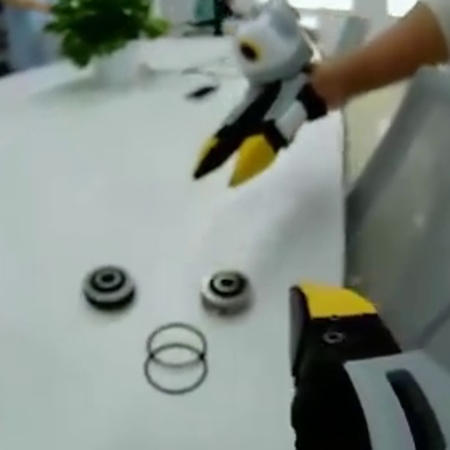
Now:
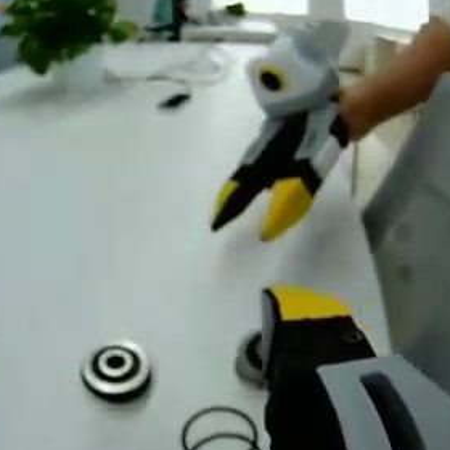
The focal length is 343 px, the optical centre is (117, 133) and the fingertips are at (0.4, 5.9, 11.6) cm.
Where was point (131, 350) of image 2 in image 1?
[120, 270]
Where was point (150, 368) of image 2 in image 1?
[133, 284]
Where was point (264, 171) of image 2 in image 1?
[242, 130]
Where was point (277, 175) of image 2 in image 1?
[247, 133]
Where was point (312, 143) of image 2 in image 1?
[279, 107]
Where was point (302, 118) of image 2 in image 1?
[277, 86]
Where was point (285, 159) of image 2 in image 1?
[256, 120]
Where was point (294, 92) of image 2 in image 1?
[268, 62]
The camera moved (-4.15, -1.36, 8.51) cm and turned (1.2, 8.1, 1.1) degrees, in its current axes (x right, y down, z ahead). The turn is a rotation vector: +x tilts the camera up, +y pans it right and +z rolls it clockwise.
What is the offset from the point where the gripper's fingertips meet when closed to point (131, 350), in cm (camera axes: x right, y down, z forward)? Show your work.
Match in image 1: (120, 270)
Lens distortion: too large to triangulate
Depth by eye: about 18.5 cm
Right of the camera: about 0.9 cm
Down from the camera: about 13.6 cm
Offset = (right, down, depth) - fingertips = (0.9, 13.6, 18.5) - (0.4, 5.9, 11.6) = (0.5, 7.7, 6.9) cm
If I closed now, would that point be between the fingertips? no
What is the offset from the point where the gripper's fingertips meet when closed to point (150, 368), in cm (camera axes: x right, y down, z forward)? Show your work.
Match in image 1: (133, 284)
Lens distortion: too large to triangulate
Depth by eye: about 17.6 cm
Right of the camera: about 2.1 cm
Down from the camera: about 14.6 cm
Offset = (right, down, depth) - fingertips = (2.1, 14.6, 17.6) - (0.4, 5.9, 11.6) = (1.7, 8.7, 6.0) cm
If I closed now, would that point be between the fingertips? no
